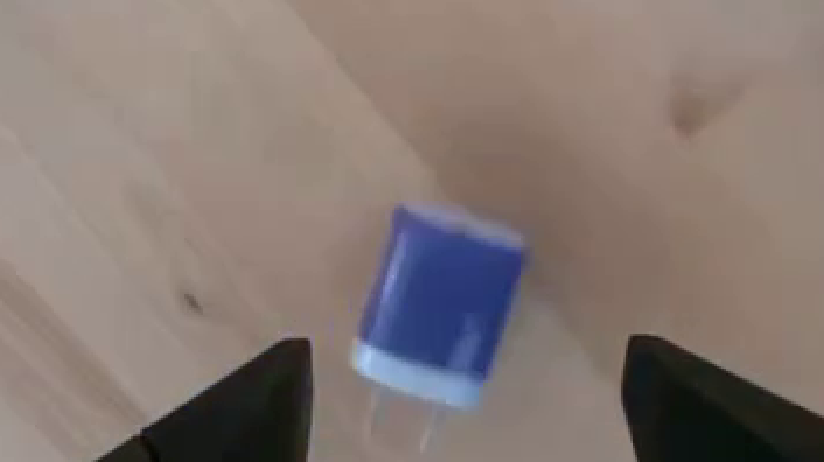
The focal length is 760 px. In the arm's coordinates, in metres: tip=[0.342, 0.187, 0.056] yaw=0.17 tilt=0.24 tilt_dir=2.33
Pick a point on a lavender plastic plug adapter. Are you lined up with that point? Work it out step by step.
Lavender plastic plug adapter: at (444, 304)
Going straight down, the gripper lands at: (488, 310)
Gap right in the picture ≈ -0.008 m
Gap up in the picture ≈ 0.001 m
Picture right, in the arm's axes = (cos(yaw), sin(yaw)) = (cos(0.17), sin(0.17)) = (0.986, 0.169)
Picture up, in the arm's axes = (-sin(yaw), cos(yaw)) = (-0.169, 0.986)
Move = gap right · picture right + gap up · picture up = -0.008 · (0.986, 0.169) + 0.001 · (-0.169, 0.986) = (-0.008, 0.000) m
Target = tip + move = (0.342, 0.187) + (-0.008, 0.000) = (0.334, 0.187) m
Distance to move = √((-0.008)² + 0.000²) = 0.008 m
Lined up (within 0.02 m)? 0.008 < 0.02, so yes
